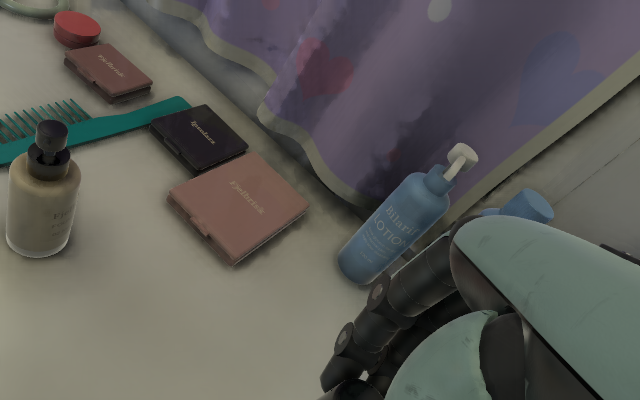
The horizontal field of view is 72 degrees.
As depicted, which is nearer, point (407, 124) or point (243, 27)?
point (407, 124)

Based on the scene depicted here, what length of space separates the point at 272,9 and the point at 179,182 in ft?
0.612

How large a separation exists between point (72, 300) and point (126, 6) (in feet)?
1.262

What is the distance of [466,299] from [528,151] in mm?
289

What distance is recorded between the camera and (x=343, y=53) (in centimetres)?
37.0

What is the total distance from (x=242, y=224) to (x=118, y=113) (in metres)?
0.159

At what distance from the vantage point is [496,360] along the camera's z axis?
0.080 metres

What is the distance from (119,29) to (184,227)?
269 millimetres

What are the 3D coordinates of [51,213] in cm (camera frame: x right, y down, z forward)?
(-15.6, 0.8, 25.7)

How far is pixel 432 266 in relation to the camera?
14.3cm

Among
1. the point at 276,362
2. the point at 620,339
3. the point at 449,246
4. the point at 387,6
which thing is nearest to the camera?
the point at 620,339

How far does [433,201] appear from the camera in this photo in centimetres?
34.0

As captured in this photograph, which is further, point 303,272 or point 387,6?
point 303,272

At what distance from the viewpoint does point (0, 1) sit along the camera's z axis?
41.1 cm

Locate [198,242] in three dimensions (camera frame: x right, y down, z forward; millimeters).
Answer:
(-98, 34, 354)

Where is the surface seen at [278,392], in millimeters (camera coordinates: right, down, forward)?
(-29, 134, 306)

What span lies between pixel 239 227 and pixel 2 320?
167 millimetres

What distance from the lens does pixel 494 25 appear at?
0.315 metres

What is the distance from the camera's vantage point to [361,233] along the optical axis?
0.389 metres

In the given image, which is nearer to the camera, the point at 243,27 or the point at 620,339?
the point at 620,339

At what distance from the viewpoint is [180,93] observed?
0.465 meters

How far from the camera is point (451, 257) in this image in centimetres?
12.1

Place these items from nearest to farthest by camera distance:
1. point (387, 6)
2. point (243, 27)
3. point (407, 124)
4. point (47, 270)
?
point (47, 270) < point (387, 6) < point (407, 124) < point (243, 27)
